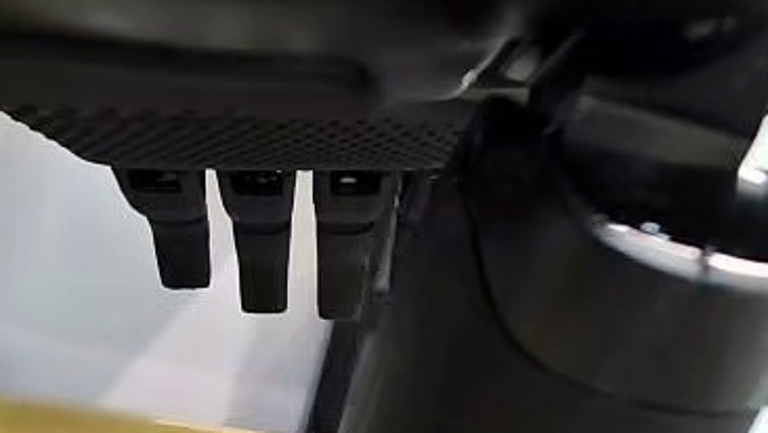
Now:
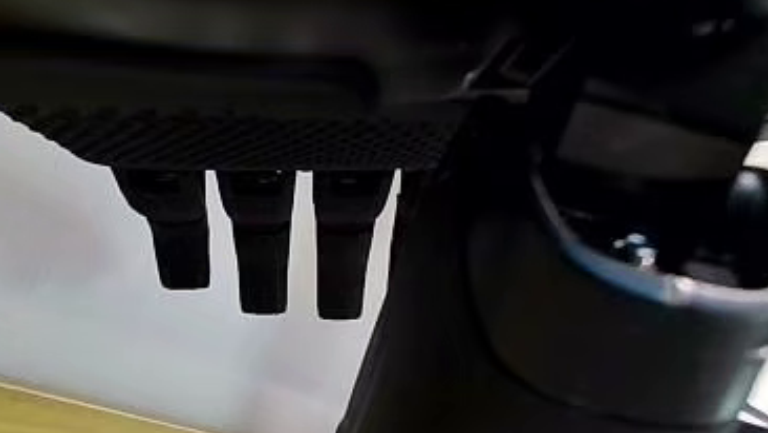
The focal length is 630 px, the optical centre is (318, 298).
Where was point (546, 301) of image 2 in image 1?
on the gripper
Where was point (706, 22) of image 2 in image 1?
on the gripper
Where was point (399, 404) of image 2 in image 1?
on the gripper
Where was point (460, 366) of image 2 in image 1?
on the gripper
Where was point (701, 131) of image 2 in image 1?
on the gripper
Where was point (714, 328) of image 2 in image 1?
on the gripper
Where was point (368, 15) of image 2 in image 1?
on the gripper
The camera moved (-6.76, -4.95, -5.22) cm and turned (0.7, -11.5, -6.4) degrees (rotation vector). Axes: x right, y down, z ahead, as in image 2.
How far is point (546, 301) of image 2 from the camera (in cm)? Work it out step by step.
In image 1: it moves with the camera, so can't triangulate
Estimated depth: about 5.1 cm
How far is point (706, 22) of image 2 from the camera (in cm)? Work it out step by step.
In image 1: it moves with the camera, so can't triangulate
Estimated depth: about 5.0 cm
